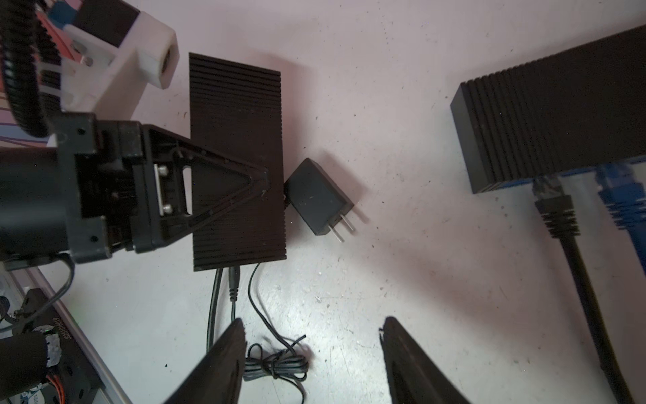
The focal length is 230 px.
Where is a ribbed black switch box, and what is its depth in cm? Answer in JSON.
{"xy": [552, 115], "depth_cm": 12.8}
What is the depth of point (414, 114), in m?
0.18
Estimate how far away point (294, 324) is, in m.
0.19
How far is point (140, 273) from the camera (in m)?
0.27
